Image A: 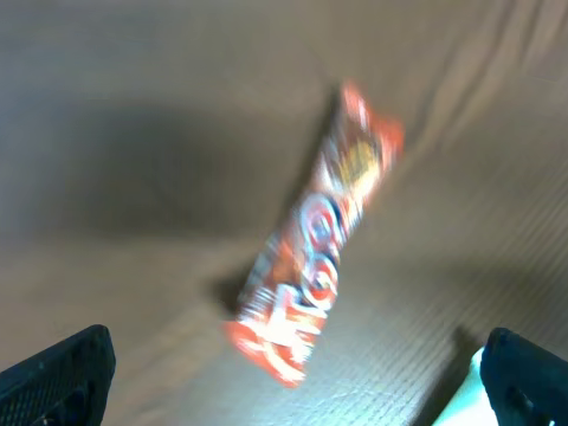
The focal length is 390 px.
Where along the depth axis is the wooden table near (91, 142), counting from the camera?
240 mm
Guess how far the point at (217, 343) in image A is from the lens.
223 mm
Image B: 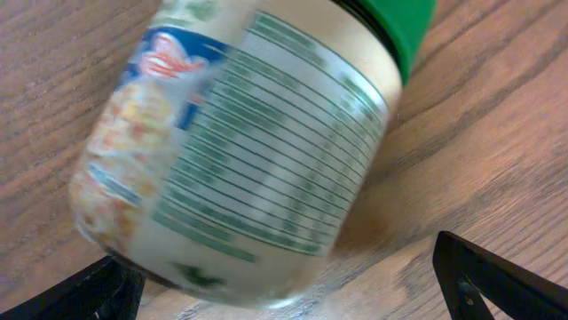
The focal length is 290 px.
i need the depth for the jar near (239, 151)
61 mm
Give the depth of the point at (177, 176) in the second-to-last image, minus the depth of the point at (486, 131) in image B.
116 mm
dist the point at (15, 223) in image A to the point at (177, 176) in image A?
96 mm
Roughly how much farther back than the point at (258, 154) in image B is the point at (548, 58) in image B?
65 mm
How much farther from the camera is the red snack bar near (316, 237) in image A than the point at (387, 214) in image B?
113 mm
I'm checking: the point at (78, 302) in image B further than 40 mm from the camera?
yes
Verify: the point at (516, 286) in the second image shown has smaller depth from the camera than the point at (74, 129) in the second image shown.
yes
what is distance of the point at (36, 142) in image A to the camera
237 mm
